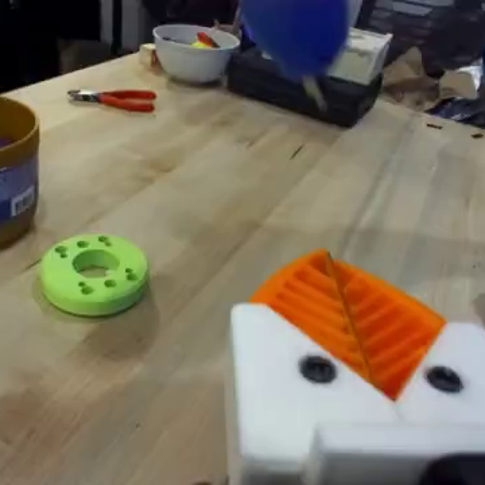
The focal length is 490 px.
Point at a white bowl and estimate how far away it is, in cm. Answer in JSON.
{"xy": [194, 65], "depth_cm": 82.0}
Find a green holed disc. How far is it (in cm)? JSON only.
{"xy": [93, 264], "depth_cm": 42.5}
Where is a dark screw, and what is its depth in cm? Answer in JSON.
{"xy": [317, 369], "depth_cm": 11.4}
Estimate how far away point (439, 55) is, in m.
1.203
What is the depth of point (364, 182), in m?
0.633
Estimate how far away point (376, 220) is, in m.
0.561
